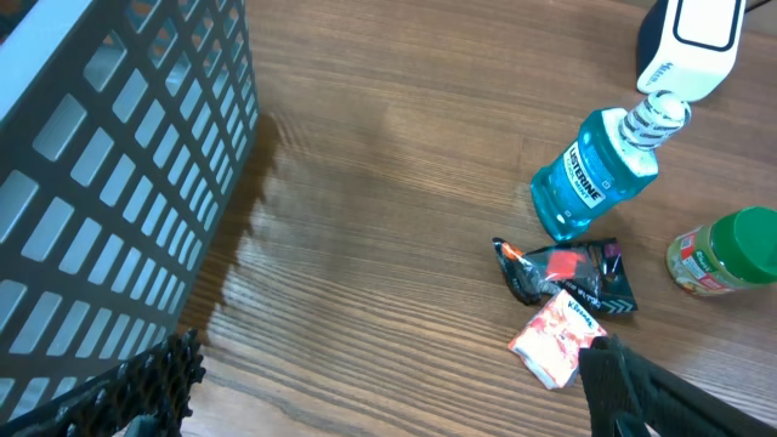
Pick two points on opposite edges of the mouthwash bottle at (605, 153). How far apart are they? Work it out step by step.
Real size ≈ 7.0 cm
Opposite edges: (582, 126), (639, 192)
Apparent size = √((639 − 582)² + (192 − 126)²) = 87 px
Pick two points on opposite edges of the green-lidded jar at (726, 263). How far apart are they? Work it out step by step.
Real size ≈ 6.4 cm
Opposite edges: (718, 221), (732, 290)
Apparent size = √((732 − 718)² + (290 − 221)²) = 70 px
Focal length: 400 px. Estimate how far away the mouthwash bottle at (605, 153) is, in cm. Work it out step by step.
Depth = focal length × real size / apparent size = 400 × 7.0 / 87 = 32.2 cm
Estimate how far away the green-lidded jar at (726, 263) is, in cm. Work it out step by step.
Depth = focal length × real size / apparent size = 400 × 6.4 / 70 = 36.6 cm
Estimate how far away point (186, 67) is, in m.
0.235
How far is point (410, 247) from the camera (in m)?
0.399
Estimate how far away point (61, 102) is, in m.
0.153
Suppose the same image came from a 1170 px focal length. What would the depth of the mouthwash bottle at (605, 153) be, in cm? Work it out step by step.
Depth = focal length × real size / apparent size = 1170 × 7.0 / 87 = 94.1 cm
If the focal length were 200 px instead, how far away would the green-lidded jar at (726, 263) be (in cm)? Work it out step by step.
Depth = focal length × real size / apparent size = 200 × 6.4 / 70 = 18.3 cm
